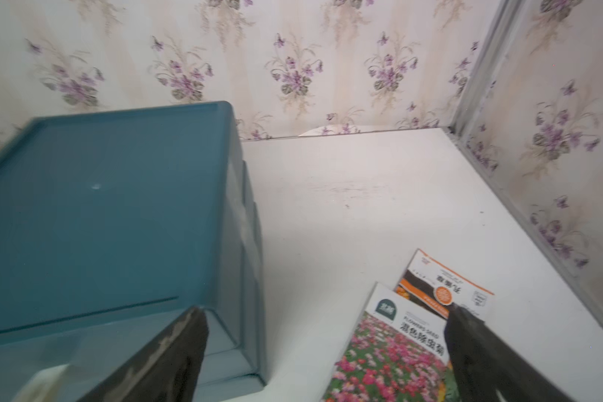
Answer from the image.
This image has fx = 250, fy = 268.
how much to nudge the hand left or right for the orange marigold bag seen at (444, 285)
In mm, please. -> right 183 mm
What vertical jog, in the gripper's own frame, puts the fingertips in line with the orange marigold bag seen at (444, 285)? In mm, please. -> down 207 mm
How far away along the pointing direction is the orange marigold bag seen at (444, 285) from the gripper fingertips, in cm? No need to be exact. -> 20 cm
